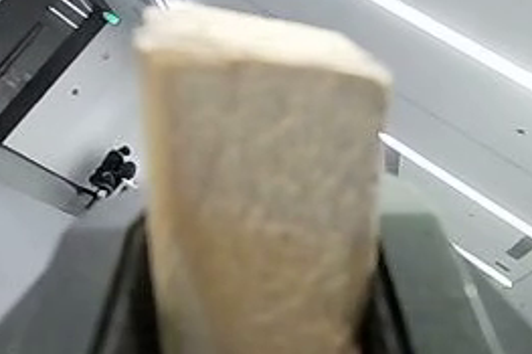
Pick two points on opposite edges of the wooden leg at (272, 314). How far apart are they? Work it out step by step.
Actual size: about 2.3 cm
Endpoints: (158, 314), (361, 314)
Size in pixels = 361 - 158 = 203 px
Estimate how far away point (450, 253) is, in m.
0.068
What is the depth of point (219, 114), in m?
0.062
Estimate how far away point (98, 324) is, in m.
0.062
